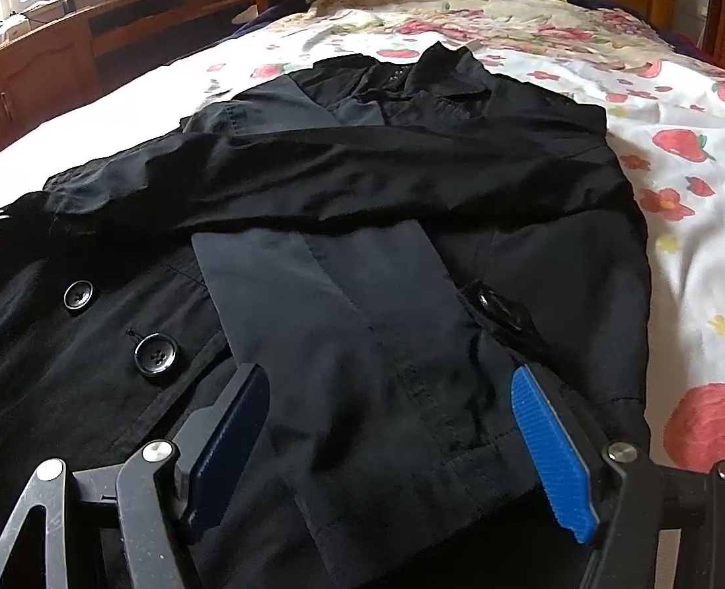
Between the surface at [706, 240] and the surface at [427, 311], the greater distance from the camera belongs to the surface at [706, 240].
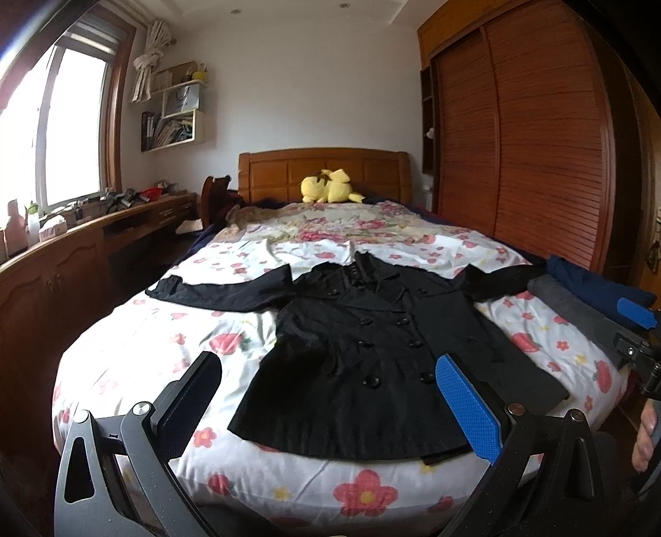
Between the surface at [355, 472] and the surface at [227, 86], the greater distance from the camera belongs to the surface at [227, 86].
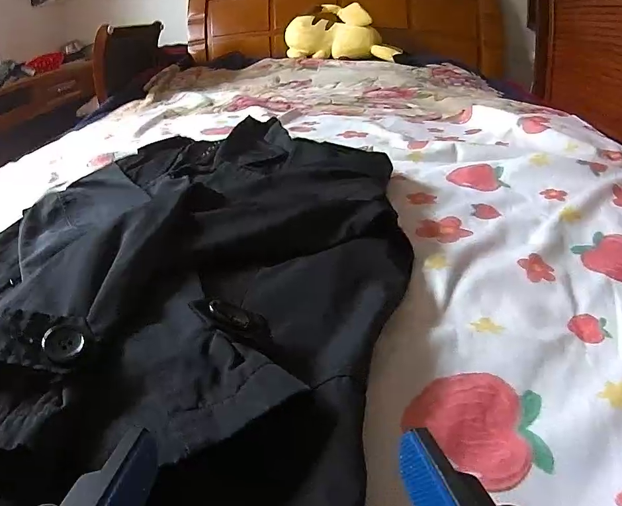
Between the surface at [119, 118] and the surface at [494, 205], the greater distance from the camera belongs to the surface at [119, 118].
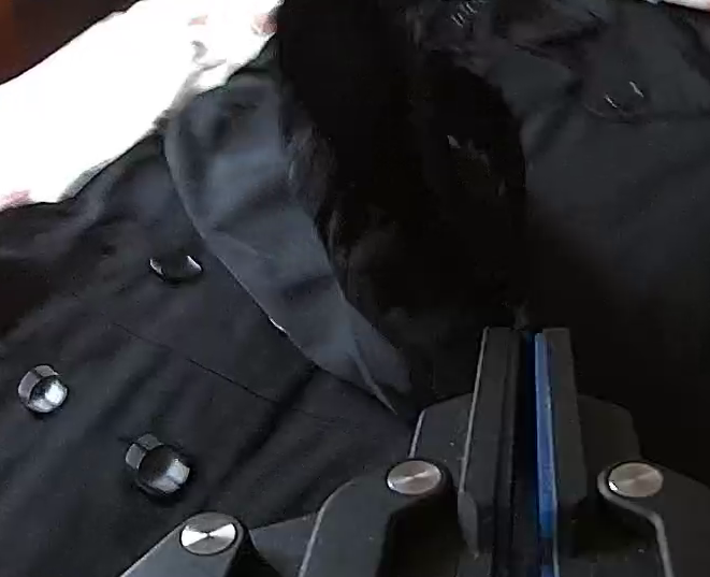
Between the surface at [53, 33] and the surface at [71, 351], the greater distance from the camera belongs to the surface at [53, 33].
